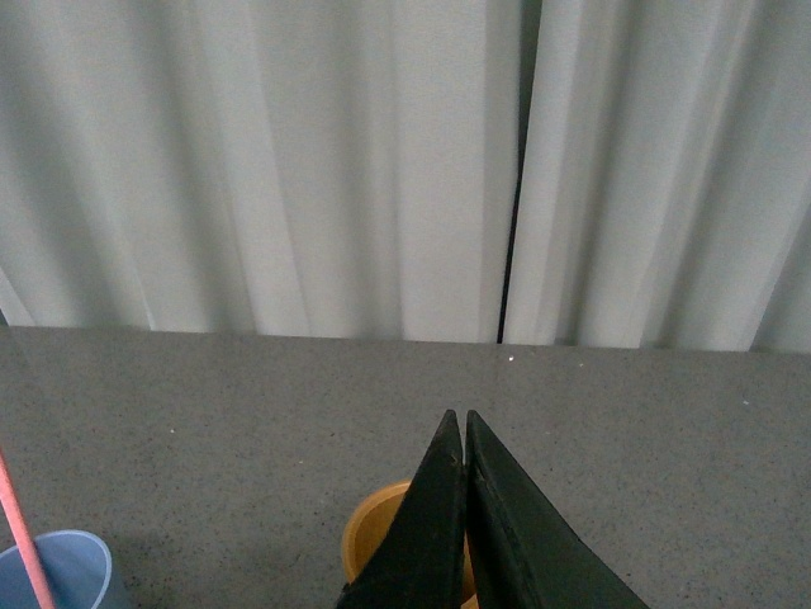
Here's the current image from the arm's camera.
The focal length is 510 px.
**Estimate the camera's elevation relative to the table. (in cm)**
35.8 centimetres

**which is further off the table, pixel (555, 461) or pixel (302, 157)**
Pixel (302, 157)

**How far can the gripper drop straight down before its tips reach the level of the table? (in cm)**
28.8 centimetres

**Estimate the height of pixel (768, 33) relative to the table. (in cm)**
34.0 centimetres

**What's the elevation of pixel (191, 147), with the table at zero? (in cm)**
23.2 centimetres

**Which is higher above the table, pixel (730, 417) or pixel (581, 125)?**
Pixel (581, 125)

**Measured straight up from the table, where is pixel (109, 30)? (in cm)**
35.1 centimetres

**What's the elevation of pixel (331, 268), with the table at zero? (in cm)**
9.8 centimetres

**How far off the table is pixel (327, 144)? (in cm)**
24.2 centimetres

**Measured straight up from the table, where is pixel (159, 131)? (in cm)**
25.4 centimetres

